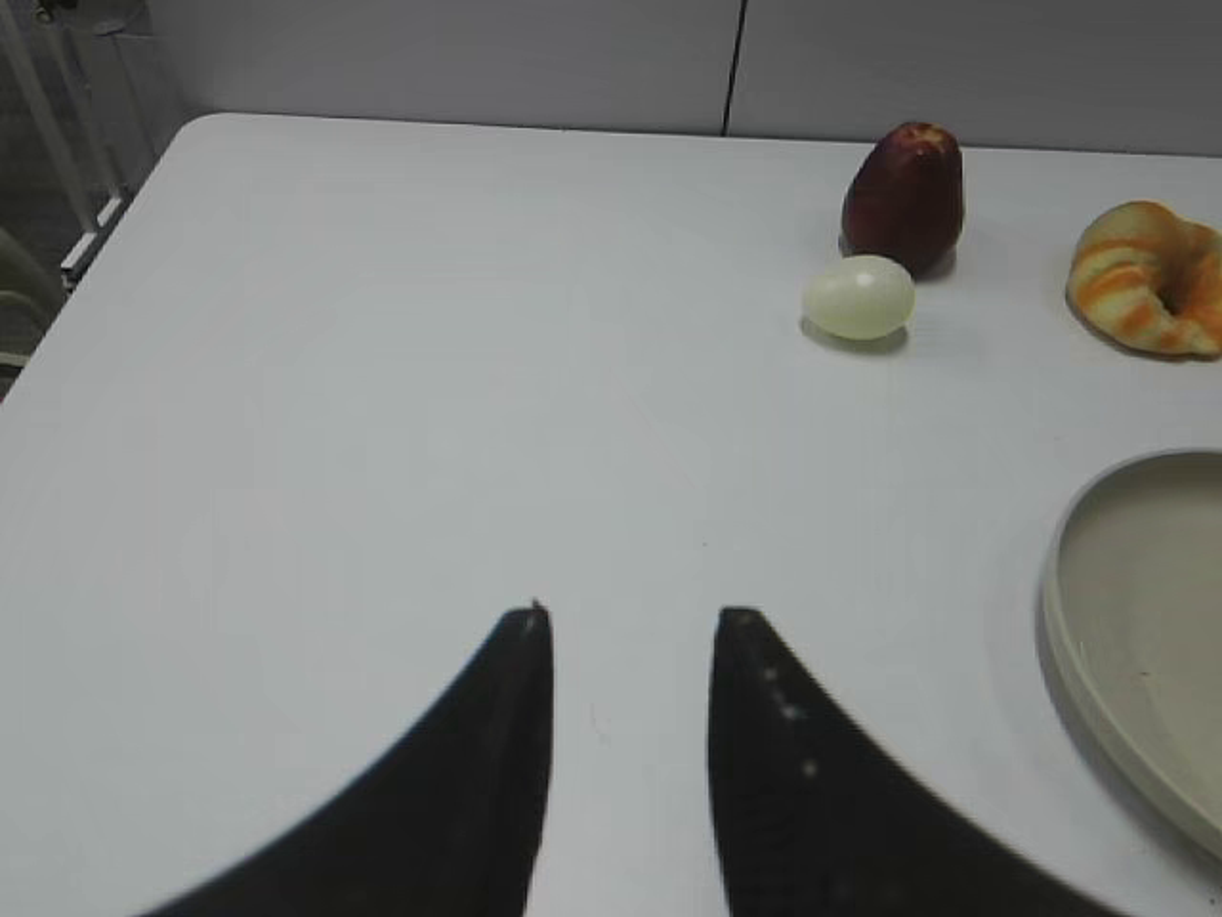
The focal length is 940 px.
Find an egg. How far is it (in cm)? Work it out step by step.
Position in the image: (858, 298)
Edges: (802, 298), (915, 298)
Span in the image = 915 − 802 = 113 px
Actual span ≈ 5.6 cm
Distance = focal length × actual span / span in the image = 940 × 5.6 / 113 = 46.6 cm
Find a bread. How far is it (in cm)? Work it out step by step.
Position in the image: (1146, 281)
Edges: (1143, 201), (1143, 352)
Span in the image = 352 − 201 = 151 px
Actual span ≈ 8.6 cm
Distance = focal length × actual span / span in the image = 940 × 8.6 / 151 = 53.5 cm
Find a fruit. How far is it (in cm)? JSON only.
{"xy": [907, 197], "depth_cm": 50.3}
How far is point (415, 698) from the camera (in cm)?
34.9
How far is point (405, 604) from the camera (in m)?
0.376
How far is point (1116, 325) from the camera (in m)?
0.497
